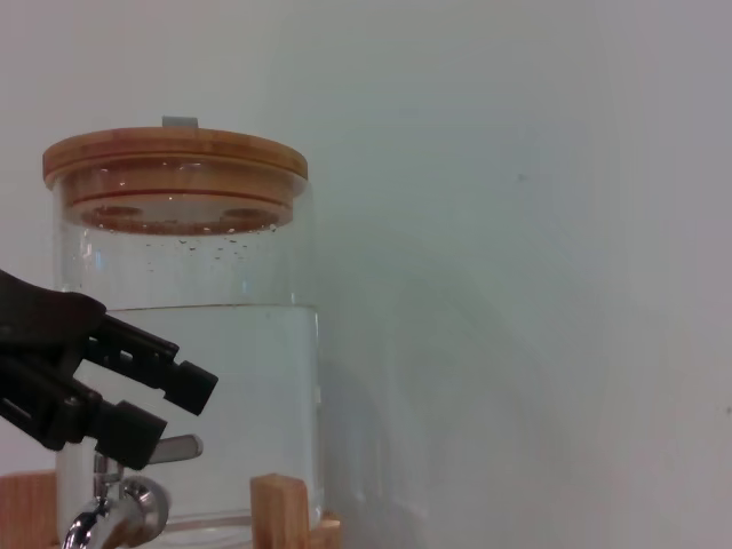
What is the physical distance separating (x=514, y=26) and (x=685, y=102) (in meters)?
0.124

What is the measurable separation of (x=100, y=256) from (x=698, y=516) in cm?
35.5

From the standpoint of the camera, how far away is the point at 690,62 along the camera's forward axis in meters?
0.402

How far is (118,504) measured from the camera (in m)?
0.323

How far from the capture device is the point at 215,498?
35.6cm

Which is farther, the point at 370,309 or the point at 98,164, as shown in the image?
the point at 370,309

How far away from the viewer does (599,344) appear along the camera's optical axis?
1.381 ft

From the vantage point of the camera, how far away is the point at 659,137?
0.409m

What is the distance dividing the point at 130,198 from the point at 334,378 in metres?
0.223

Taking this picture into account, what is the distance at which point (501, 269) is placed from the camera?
0.456 meters

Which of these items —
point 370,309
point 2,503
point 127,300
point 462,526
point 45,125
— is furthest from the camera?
point 45,125

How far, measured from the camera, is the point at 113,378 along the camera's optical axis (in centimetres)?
35.3

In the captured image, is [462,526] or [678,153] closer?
[678,153]

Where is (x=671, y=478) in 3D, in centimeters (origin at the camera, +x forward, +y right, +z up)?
(39.7, 16.9, -11.4)

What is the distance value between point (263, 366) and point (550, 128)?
23.5 cm

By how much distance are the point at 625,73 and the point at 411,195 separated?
158 millimetres

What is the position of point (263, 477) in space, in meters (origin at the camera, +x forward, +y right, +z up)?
(0.353, -0.056, -0.101)

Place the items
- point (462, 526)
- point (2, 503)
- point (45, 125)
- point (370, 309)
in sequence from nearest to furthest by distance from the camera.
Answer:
point (2, 503) < point (462, 526) < point (370, 309) < point (45, 125)

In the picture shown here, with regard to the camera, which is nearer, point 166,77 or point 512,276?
point 512,276

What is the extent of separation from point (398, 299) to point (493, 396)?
0.097m

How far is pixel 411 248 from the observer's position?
0.494m

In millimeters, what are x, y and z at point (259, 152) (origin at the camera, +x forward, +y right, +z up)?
(379, -63, 69)

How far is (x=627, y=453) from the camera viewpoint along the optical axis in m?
0.410
